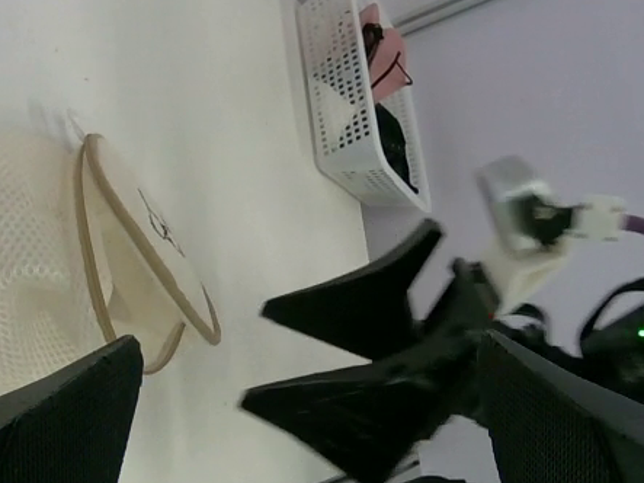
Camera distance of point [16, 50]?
38.6 centimetres
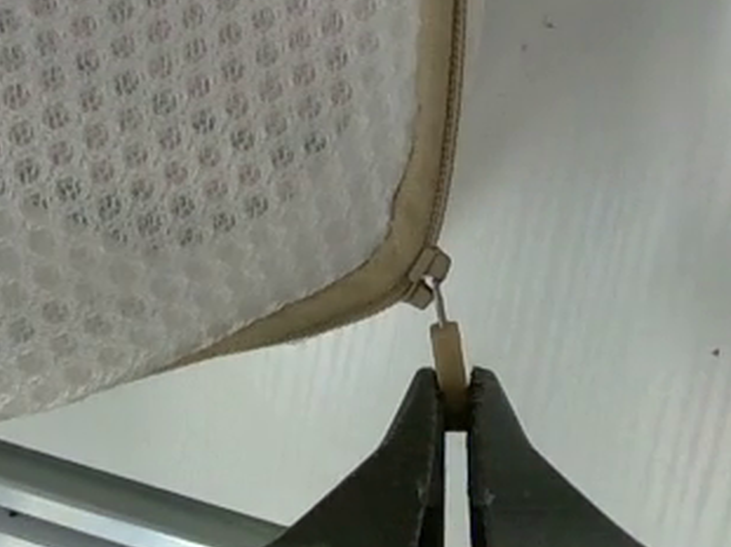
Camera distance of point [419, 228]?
13.3 centimetres
